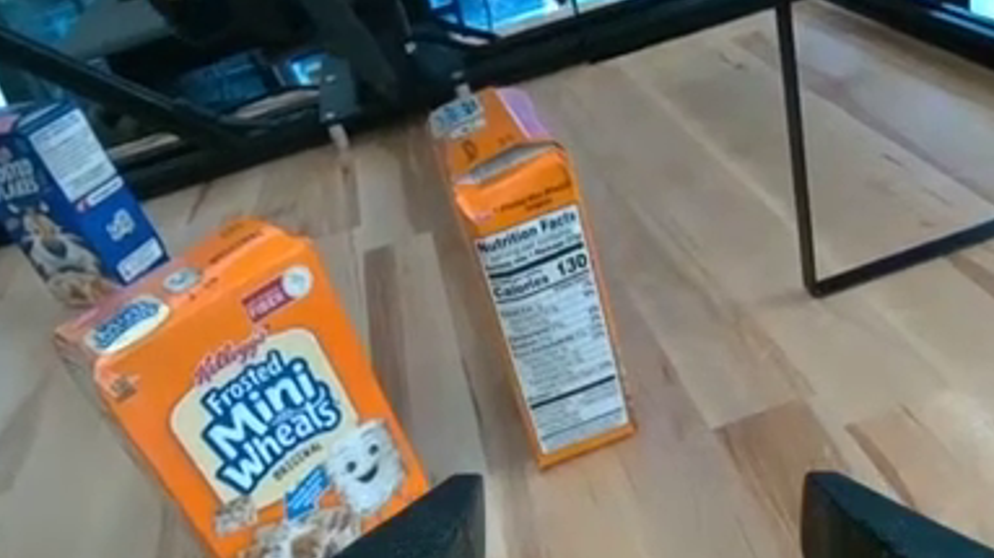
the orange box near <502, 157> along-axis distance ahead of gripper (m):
0.173
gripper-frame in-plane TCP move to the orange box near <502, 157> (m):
0.034 left, 0.023 up
